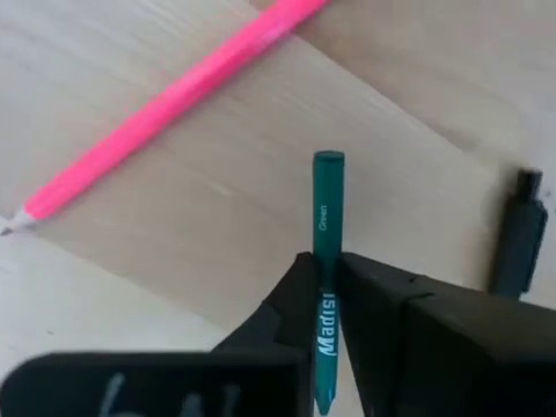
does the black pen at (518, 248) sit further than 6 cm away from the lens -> Yes.
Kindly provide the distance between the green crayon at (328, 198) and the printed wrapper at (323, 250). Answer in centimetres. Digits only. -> 1.4
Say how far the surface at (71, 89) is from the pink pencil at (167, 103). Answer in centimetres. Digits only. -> 2.8
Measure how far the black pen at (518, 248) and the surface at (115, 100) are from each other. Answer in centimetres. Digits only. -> 13.3
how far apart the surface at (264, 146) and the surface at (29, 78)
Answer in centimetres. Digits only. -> 6.9
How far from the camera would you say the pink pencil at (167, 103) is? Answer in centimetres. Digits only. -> 10.9
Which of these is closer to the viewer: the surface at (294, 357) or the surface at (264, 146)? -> surface at (294, 357)
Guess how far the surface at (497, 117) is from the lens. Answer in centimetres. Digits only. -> 10.9
